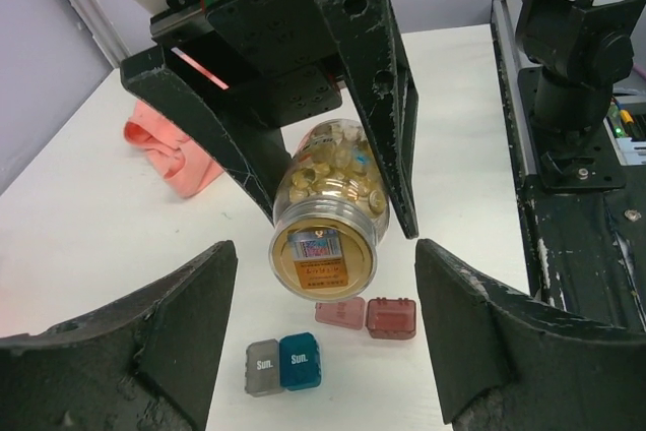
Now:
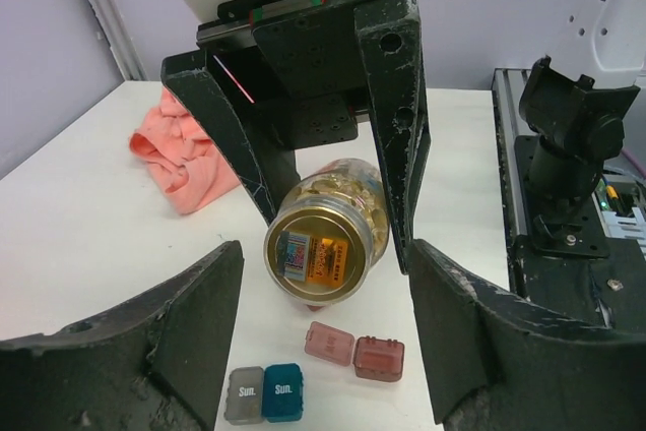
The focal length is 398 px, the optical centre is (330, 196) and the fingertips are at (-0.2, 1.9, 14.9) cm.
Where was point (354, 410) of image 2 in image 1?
[373, 370]
